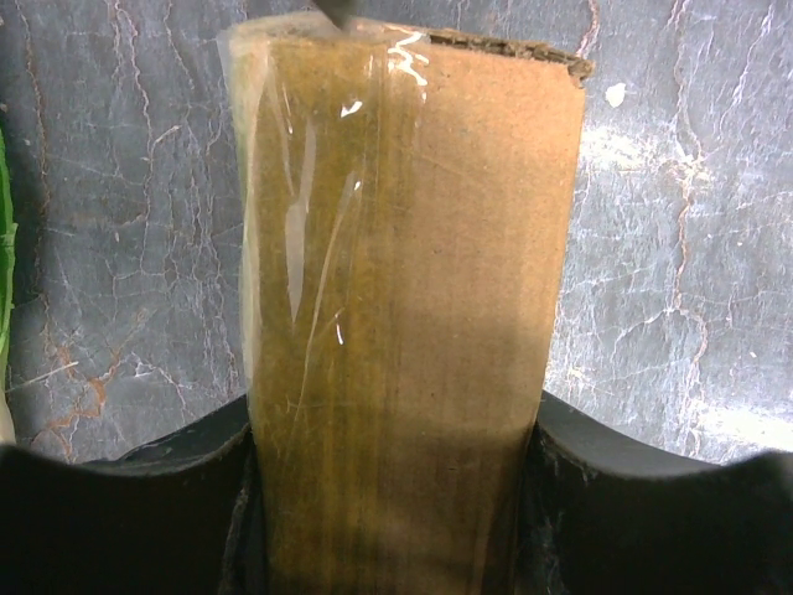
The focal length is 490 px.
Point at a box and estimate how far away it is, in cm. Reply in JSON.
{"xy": [409, 154], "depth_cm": 7.2}
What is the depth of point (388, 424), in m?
0.083
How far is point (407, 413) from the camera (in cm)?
8.2
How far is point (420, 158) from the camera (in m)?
0.072
